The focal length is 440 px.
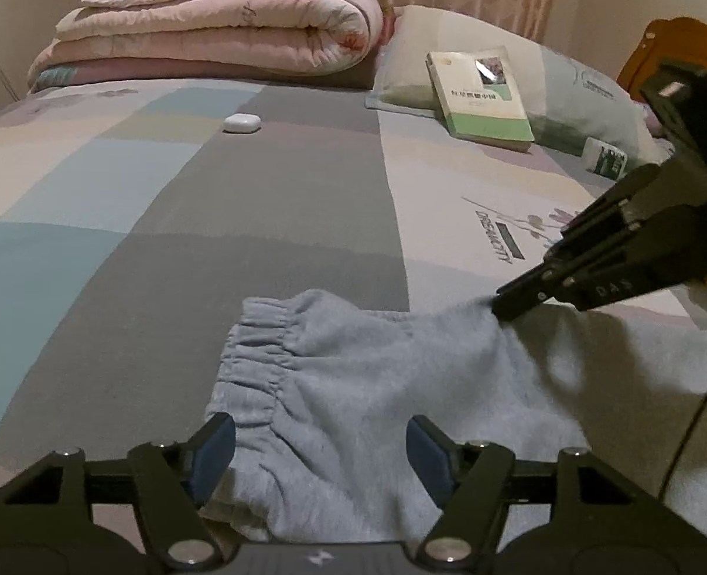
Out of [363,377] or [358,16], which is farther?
[358,16]

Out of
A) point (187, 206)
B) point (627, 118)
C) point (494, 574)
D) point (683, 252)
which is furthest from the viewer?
point (627, 118)

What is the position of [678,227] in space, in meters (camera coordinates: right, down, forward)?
(0.165, -0.033, 0.174)

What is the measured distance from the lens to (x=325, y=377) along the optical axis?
0.668 feet

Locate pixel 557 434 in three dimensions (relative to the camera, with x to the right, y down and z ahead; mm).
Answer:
(117, 80, 218)

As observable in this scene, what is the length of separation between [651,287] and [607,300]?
0.087 feet

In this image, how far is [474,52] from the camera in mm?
803

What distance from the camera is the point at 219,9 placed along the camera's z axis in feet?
2.631

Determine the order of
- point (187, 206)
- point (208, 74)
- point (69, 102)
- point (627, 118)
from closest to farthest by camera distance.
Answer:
point (187, 206), point (69, 102), point (627, 118), point (208, 74)

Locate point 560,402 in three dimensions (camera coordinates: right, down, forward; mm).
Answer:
(128, 68, 240)

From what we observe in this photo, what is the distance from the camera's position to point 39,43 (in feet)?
4.439

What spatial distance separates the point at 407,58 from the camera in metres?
0.844

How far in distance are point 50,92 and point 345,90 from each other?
74.9 centimetres

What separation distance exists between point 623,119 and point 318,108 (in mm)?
679

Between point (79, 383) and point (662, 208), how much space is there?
1.135 feet

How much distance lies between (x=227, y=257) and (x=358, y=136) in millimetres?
383

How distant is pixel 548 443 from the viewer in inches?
8.30

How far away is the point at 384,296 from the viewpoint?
12.40 inches

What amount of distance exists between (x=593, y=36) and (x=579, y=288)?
2611mm

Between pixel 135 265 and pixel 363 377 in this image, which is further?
pixel 135 265

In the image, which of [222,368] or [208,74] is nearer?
[222,368]

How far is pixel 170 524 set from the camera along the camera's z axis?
2.40 inches

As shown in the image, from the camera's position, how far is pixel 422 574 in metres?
0.052
